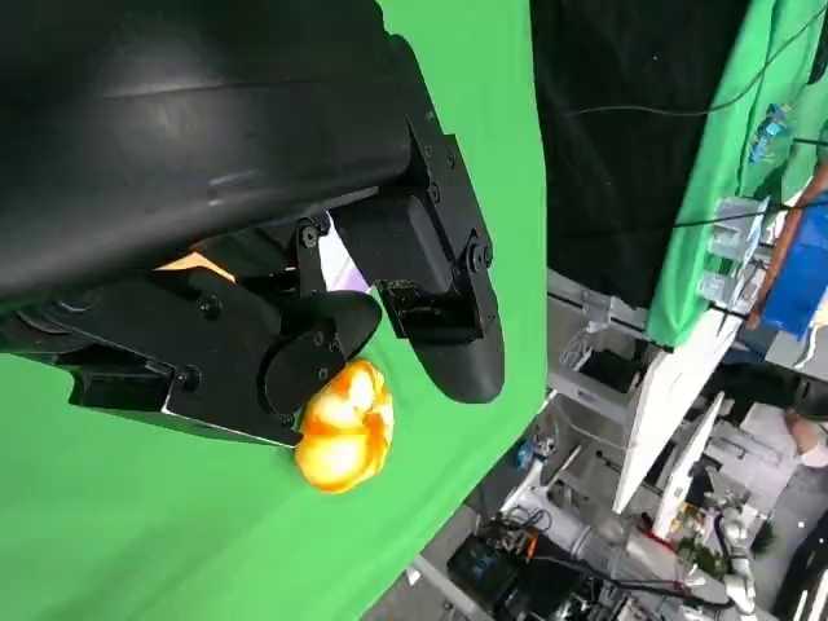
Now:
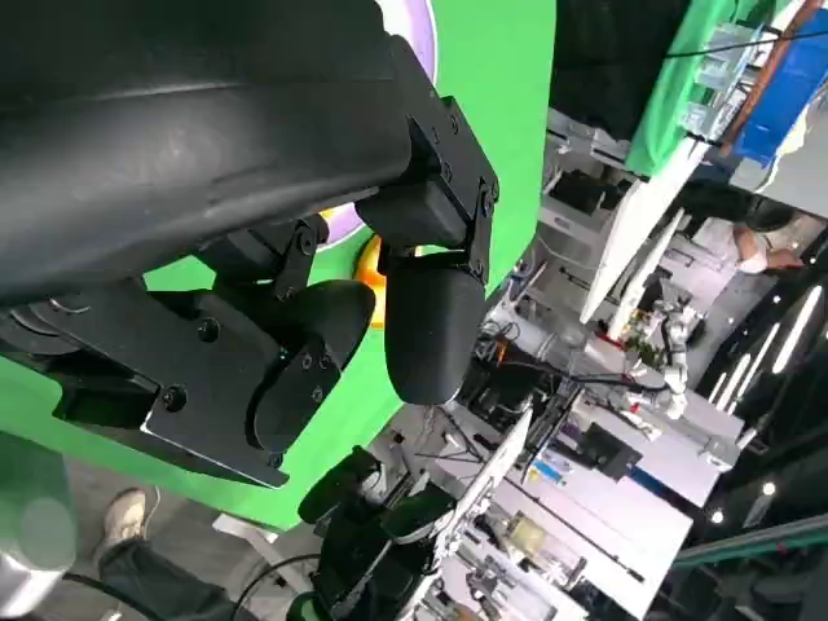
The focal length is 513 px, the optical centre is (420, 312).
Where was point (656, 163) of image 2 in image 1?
[679, 333]
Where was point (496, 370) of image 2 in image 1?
[525, 566]
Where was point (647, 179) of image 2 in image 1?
[671, 350]
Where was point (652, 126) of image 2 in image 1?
[669, 293]
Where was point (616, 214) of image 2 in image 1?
[642, 387]
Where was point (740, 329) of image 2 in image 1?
[814, 536]
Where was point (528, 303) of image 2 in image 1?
[562, 489]
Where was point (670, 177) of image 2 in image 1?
[699, 352]
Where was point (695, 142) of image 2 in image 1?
[723, 318]
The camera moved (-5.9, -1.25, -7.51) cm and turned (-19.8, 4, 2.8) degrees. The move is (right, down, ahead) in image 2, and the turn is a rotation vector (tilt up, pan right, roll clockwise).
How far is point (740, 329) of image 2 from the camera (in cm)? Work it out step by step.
In image 1: (814, 536)
Lens distortion: small
With the camera's turn undone = (814, 536) rotated by (19.8, -4, -2.8) degrees = (739, 325)
Shift in y = 325 - 329 = -4 px, too small to triangulate
Estimated depth ≈ 491.6 cm
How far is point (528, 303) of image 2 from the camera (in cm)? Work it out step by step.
In image 1: (562, 489)
Lens distortion: small
With the camera's turn undone = (562, 489) rotated by (19.8, -4, -2.8) degrees = (521, 298)
Shift in x = 521 - 528 = -7 px, too small to triangulate
Estimated depth ≈ 365.0 cm
